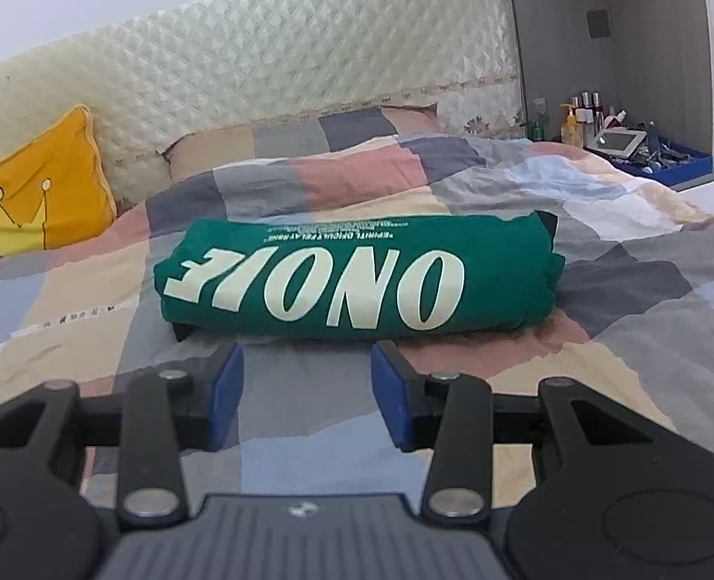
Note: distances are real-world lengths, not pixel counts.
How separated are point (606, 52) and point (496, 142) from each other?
739 millimetres

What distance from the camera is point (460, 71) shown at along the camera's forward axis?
4.525ft

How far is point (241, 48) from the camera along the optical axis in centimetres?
125.5

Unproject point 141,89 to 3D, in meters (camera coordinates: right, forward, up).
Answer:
(-0.576, 1.242, 0.533)

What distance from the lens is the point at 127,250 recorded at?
3.270 ft

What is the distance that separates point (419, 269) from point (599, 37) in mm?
1381

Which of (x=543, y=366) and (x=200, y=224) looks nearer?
(x=543, y=366)

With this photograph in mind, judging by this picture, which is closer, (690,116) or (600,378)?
(600,378)

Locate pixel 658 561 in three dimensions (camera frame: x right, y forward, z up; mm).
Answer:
(36, 47, -32)

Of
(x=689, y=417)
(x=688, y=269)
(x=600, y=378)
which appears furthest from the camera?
(x=688, y=269)

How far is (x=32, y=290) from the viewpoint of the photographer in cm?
92.1

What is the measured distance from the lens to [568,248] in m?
0.75

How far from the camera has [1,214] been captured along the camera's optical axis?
1.11 metres

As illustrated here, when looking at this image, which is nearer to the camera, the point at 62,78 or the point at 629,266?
the point at 629,266

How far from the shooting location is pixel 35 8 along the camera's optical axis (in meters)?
1.14

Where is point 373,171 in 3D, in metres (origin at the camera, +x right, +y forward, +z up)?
(0.036, 1.074, 0.247)

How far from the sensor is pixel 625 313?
578 millimetres

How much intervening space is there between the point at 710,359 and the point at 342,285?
43.6 cm

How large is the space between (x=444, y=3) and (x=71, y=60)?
3.481 ft

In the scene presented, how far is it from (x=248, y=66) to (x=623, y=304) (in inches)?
43.57

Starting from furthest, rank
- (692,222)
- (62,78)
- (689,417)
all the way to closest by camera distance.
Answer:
(62,78)
(692,222)
(689,417)

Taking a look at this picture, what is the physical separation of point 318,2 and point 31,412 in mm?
1402

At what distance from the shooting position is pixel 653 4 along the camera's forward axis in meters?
1.22
